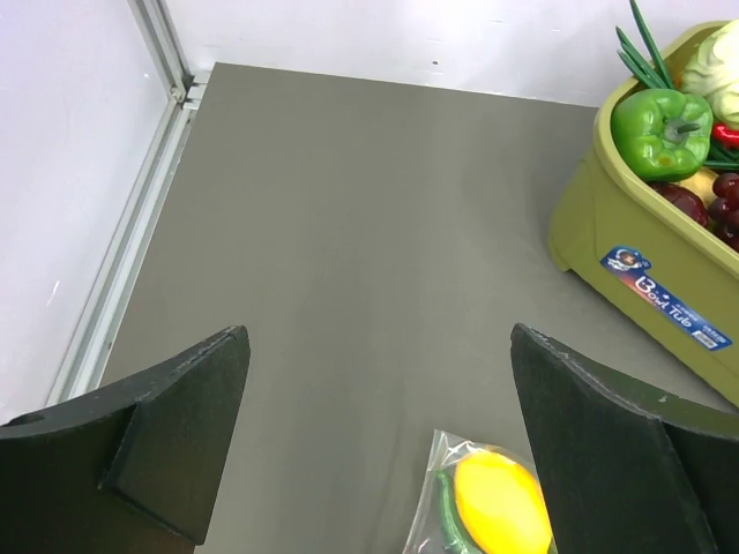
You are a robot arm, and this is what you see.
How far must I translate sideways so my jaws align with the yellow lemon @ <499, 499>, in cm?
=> 9.2 cm right.
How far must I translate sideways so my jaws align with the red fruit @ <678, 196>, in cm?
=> 24.0 cm right.
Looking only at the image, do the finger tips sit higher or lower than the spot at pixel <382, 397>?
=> Higher.
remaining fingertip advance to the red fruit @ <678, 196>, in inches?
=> 7.9 in.
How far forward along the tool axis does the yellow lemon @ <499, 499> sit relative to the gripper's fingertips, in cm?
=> 0.9 cm.
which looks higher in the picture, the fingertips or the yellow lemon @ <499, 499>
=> The fingertips.
